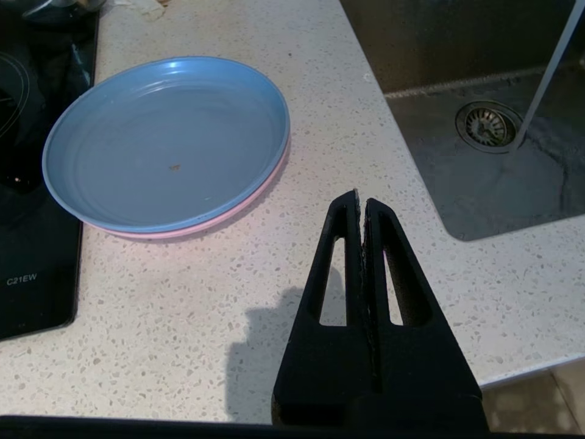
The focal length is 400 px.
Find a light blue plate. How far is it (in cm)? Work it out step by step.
Location: (164, 147)
Edges: (44, 176), (288, 115)
Apparent size = sqrt((288 - 44)^2 + (176 - 115)^2) = 252 px
Physical size: about 19.0 cm
Distance from the camera = focal length * physical size / apparent size = 400 * 19.0 / 252 = 30.2 cm
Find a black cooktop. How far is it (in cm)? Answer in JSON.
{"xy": [10, 67], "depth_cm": 39.9}
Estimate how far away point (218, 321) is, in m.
0.276
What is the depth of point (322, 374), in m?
0.077
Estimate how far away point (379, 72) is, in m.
0.640
